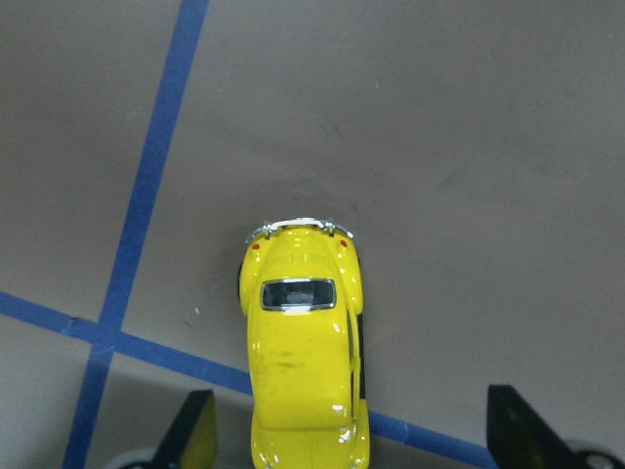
How far away from the viewer does the spot at pixel (171, 393) sit? Reply in plain English.
Answer:
Maybe 19.9 cm.
From where the camera sits, does the spot at pixel (268, 256) lie nearer than the spot at pixel (476, 451)? (yes/no)
Answer:
Yes.
If I'm looking through this camera, how far away is the spot at pixel (115, 106)? Reply in plain English.
Answer:
It's roughly 18.0 cm from the lens.
Estimate the distance that separates the spot at pixel (521, 149) and the spot at pixel (171, 393). Reply in plain English.
Answer:
About 17.9 cm.
